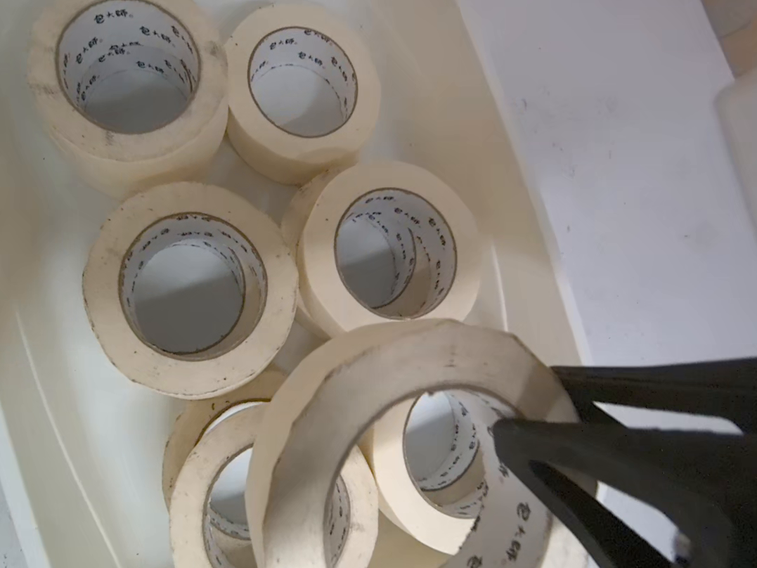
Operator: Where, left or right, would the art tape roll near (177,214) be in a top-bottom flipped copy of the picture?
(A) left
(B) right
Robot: A
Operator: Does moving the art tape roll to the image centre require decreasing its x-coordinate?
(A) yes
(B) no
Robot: B
